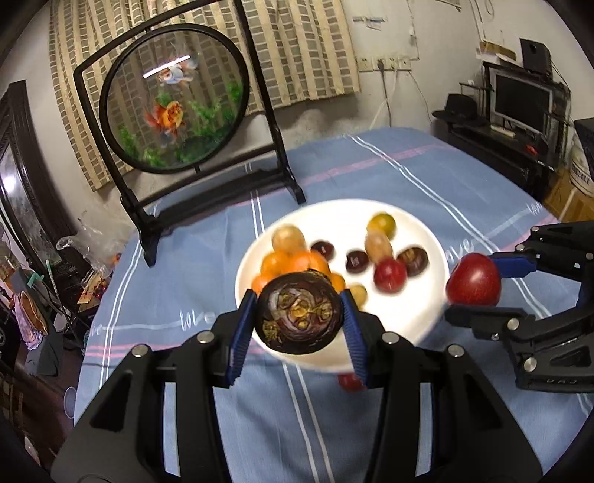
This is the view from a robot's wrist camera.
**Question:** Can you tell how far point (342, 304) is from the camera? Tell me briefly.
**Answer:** Roughly 0.110 meters from the viewpoint.

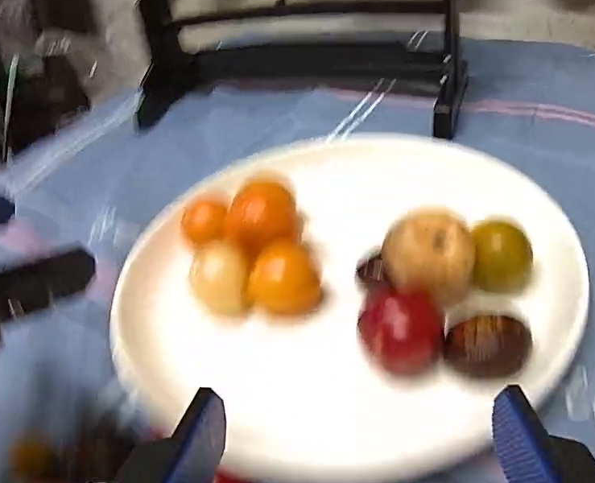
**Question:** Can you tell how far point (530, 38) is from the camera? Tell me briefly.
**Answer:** Roughly 0.925 meters from the viewpoint.

